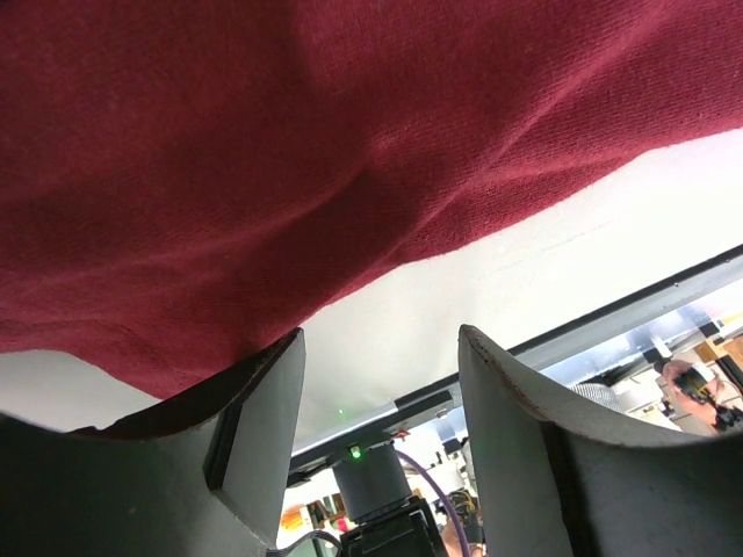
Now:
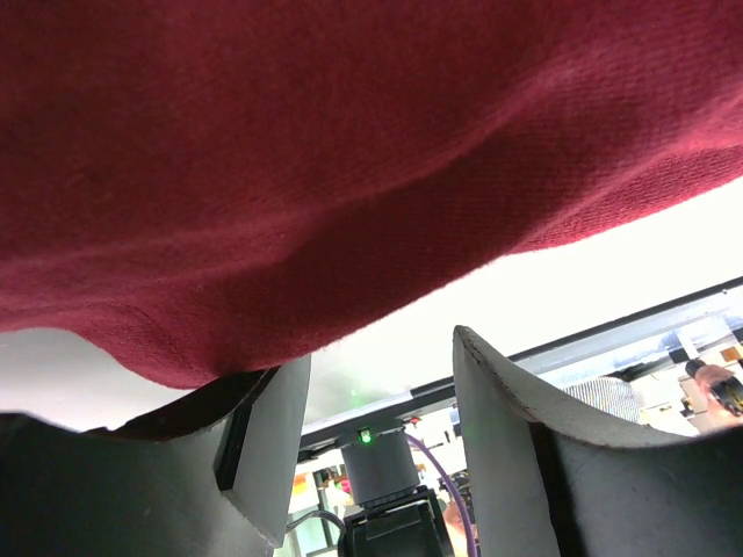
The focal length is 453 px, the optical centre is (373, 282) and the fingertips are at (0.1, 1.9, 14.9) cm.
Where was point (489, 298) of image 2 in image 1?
[461, 300]
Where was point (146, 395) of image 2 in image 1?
[138, 404]
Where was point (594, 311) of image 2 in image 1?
[563, 310]
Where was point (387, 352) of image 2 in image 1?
[367, 361]
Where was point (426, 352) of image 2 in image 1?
[404, 361]
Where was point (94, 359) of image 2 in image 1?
[87, 374]
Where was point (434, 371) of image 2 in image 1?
[413, 383]
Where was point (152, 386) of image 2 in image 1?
[141, 396]
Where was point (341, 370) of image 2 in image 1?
[325, 380]
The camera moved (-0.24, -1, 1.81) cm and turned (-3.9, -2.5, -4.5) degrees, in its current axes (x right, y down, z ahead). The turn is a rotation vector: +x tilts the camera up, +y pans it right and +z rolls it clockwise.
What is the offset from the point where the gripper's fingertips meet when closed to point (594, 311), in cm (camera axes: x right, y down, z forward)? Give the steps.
Same point in image 1: (563, 310)
Lens distortion: small
Corrected for the turn = (563, 310) rotated by (3.9, 2.5, 4.5) degrees = (584, 295)
Disparity in y = 295 − 311 = -16 px
Pixels from centre = 295 − 282 = 13 px
Depth = (focal length × move down − pixels from centre × move ahead) ÷ disparity = (453 × (-1) − 13 × 1.81) ÷ (-16) = (-453 − 23.53) ÷ (-16) = -476.53 ÷ (-16) = 29.8 cm
Right of the camera ≈ 14.7 cm
Down from the camera ≈ 1.9 cm
From the fingertips = (right, down, depth) − fingertips = (14.7, 1.9, 29.8) − (0.1, 1.9, 14.9) = (14.6, 0.0, 14.9) cm
Between the fingers? no
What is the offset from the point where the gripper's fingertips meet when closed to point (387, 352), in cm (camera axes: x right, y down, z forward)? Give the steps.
Same point in image 1: (367, 361)
Lens distortion: small
Corrected for the turn = (367, 361) rotated by (3.9, 2.5, 4.5) degrees = (382, 330)
Disparity in y = 330 − 352 = -22 px
Pixels from centre = 330 − 282 = 48 px
Depth = (focal length × move down − pixels from centre × move ahead) ÷ disparity = (453 × (-1) − 48 × 1.81) ÷ (-22) = (-453 − 86.88) ÷ (-22) = -539.88 ÷ (-22) = 24.5 cm
Right of the camera = (x − centre x) × depth ÷ focal length = (387 − 373) × 24.5 ÷ 453 = 0.8 cm
Down from the camera = (y − centre y) × depth ÷ focal length = (352 − 282) × 24.5 ÷ 453 = 3.8 cm
From the fingertips = (right, down, depth) − fingertips = (0.8, 3.8, 24.5) − (0.1, 1.9, 14.9) = (0.7, 1.9, 9.6) cm
Between the fingers? no
